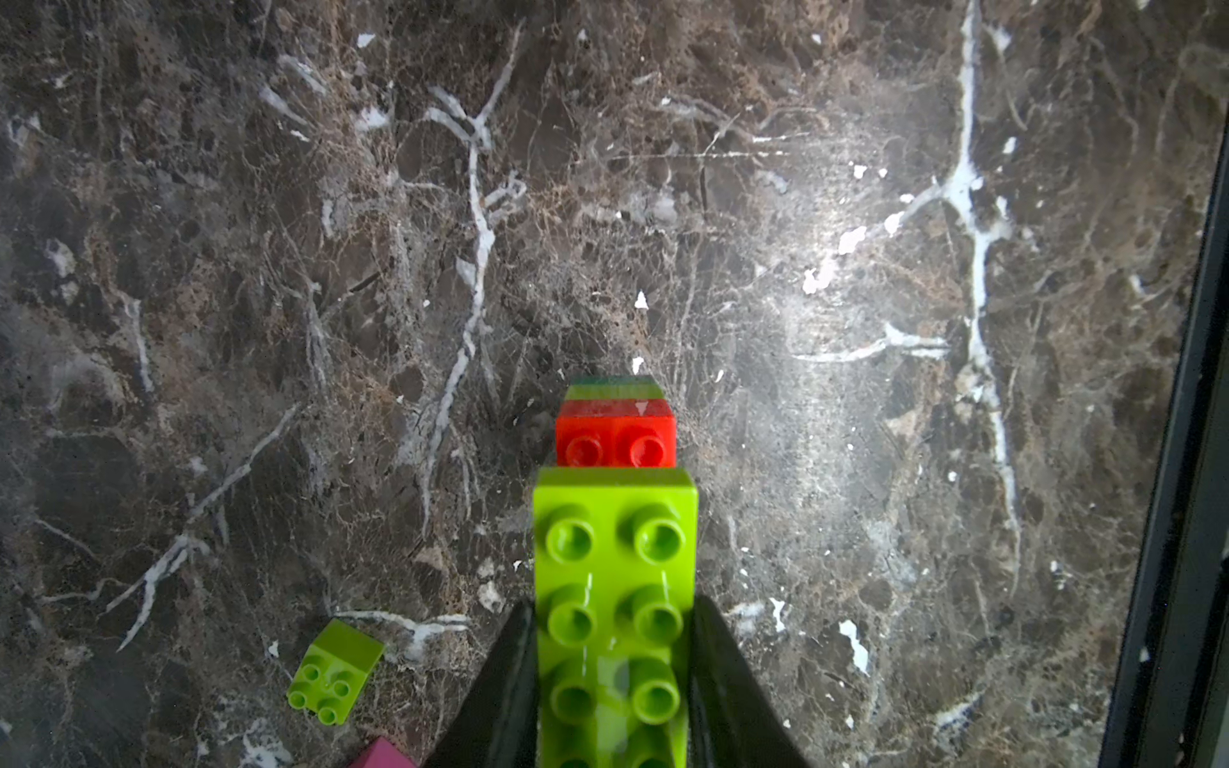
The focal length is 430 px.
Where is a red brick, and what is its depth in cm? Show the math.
Pixel: (615, 442)
Edges: (555, 433), (675, 433)
Apparent size = 675 - 555 = 120 px
Actual size ≈ 3.1 cm
Distance from the camera = focal length × actual size / apparent size = 430 × 3.1 / 120 = 11.1 cm
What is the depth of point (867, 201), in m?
0.20
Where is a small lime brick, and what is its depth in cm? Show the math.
Pixel: (335, 672)
Edges: (304, 657), (363, 689)
Apparent size = √((363 - 304)² + (689 - 657)²) = 67 px
Actual size ≈ 3.2 cm
Distance from the camera = focal length × actual size / apparent size = 430 × 3.2 / 67 = 20.5 cm
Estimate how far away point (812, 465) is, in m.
0.21
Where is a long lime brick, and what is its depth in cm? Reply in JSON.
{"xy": [615, 532], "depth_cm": 8.1}
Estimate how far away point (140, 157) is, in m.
0.20
